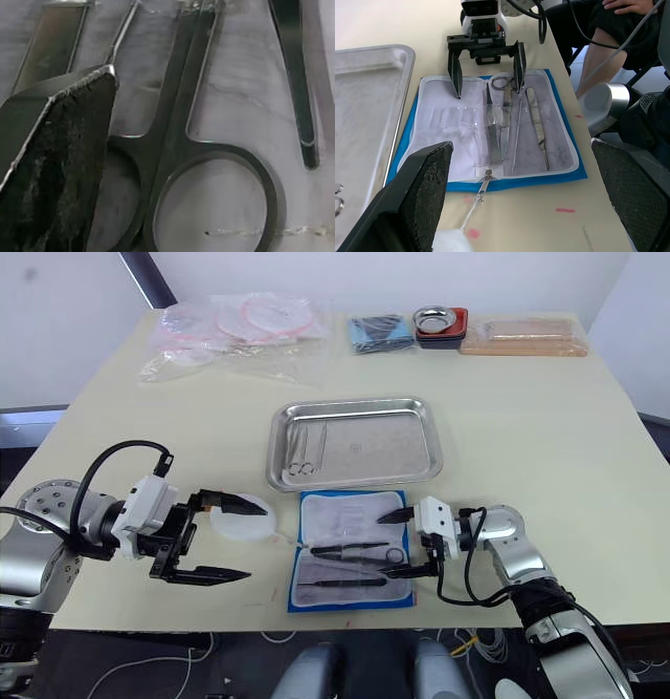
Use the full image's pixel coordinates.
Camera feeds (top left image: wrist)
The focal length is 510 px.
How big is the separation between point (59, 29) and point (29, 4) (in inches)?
0.53

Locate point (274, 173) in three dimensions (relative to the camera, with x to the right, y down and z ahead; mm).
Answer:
(19, 8, 92)

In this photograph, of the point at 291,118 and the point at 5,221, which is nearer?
the point at 5,221

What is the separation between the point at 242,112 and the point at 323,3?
34 mm

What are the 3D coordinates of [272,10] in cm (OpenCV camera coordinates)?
(2.3, -2.6, 11.1)

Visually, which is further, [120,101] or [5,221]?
[120,101]

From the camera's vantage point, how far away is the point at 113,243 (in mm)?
92

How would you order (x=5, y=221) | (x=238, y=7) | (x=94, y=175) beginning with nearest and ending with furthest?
1. (x=5, y=221)
2. (x=94, y=175)
3. (x=238, y=7)

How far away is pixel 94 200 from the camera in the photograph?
0.301ft

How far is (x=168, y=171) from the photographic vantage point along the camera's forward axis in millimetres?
96

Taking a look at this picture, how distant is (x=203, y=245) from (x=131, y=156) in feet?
0.072

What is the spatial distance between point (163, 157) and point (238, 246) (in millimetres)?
22

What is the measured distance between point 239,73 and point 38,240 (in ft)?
0.172

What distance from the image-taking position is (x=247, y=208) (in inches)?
3.51

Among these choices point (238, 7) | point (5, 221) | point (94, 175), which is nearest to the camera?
point (5, 221)

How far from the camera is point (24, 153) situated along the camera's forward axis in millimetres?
67

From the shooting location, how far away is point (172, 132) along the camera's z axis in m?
0.099

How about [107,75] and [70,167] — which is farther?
[107,75]

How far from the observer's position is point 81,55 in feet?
0.381

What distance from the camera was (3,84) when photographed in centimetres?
11.5

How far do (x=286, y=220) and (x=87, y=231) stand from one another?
0.107 ft

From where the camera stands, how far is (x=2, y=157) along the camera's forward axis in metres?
0.066

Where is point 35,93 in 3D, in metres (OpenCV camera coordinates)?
(-0.021, -0.005, 0.085)
